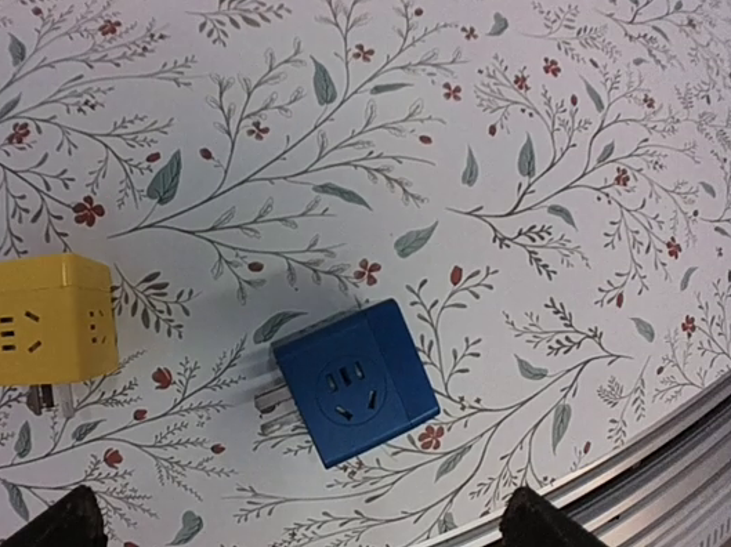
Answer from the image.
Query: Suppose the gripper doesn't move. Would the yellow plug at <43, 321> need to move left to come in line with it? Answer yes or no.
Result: no
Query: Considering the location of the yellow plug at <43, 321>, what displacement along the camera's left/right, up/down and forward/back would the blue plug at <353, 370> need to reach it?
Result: left: 137mm; up: 21mm; back: 10mm
